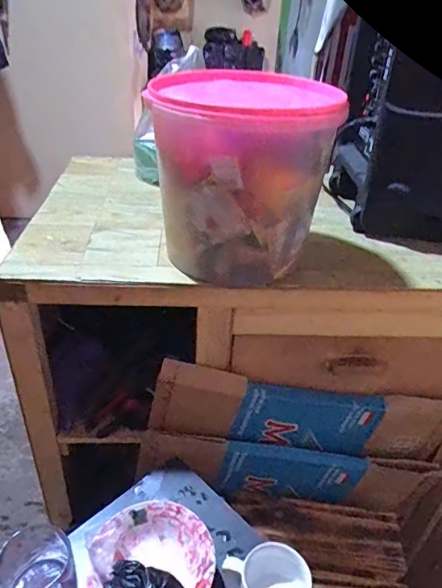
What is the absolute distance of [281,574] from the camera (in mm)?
588

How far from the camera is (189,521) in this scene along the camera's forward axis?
623mm

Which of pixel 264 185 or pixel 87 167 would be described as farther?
pixel 87 167

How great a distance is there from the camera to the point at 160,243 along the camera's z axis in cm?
76.1

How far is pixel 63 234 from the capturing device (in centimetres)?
76.9

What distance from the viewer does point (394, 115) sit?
0.744m

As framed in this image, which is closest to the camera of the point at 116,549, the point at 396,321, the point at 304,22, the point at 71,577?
the point at 71,577

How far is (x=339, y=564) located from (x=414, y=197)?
62.2cm

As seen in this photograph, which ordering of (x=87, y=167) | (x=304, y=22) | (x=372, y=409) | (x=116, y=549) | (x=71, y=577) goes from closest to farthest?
(x=71, y=577)
(x=116, y=549)
(x=372, y=409)
(x=87, y=167)
(x=304, y=22)

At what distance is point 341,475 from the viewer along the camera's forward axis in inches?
32.23

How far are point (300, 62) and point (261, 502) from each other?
4.471ft

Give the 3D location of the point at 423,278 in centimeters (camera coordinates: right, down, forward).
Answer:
(30.7, -2.4, 70.0)

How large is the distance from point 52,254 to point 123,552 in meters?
0.445

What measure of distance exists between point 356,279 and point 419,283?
92 mm

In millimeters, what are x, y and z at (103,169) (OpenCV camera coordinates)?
(-273, -290, 1072)

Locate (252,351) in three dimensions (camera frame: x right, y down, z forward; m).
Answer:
(0.051, 0.092, 0.733)

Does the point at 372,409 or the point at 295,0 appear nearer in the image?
the point at 372,409

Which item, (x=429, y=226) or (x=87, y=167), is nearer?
(x=429, y=226)

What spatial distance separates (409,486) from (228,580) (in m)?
0.414

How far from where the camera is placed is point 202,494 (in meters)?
0.711

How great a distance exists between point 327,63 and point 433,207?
66.6cm

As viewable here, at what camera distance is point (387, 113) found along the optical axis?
29.28 inches

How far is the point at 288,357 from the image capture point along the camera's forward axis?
2.450 ft
